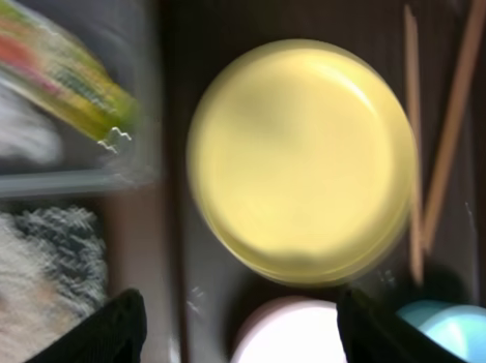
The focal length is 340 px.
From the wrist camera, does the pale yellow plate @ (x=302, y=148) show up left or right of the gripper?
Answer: Right.
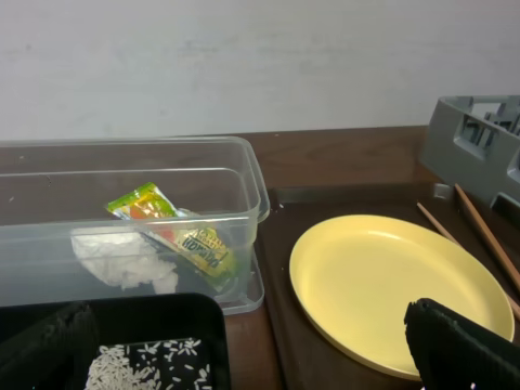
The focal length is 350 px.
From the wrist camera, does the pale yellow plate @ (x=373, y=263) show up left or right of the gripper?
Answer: Right.
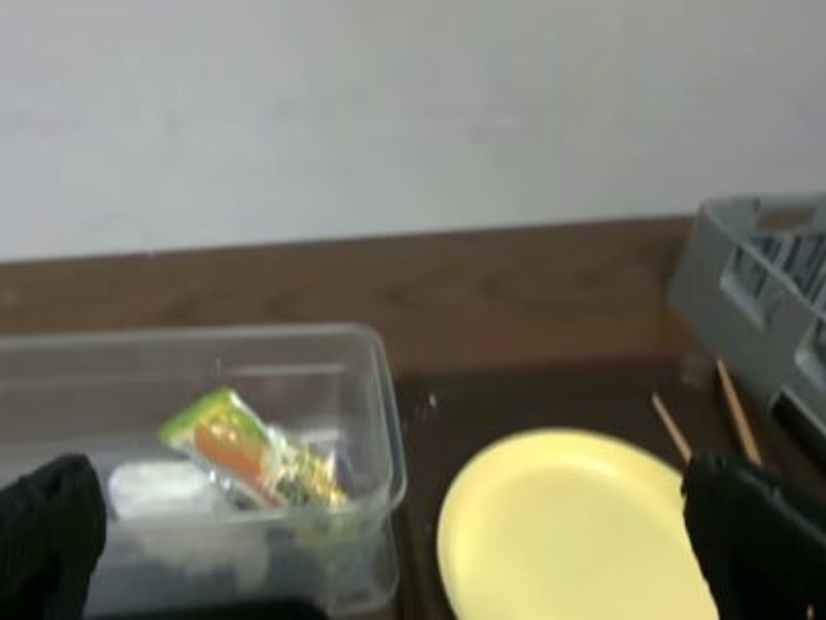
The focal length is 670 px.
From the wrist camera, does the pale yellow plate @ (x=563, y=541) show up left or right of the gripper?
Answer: Right.
